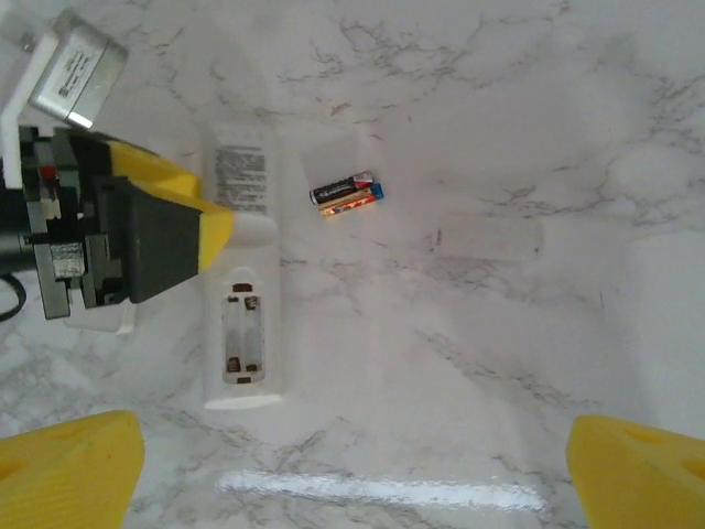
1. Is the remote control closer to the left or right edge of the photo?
Left
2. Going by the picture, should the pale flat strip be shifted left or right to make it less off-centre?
Left
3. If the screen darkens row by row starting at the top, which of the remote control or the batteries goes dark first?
The batteries
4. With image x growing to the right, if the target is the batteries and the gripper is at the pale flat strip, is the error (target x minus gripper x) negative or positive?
Negative
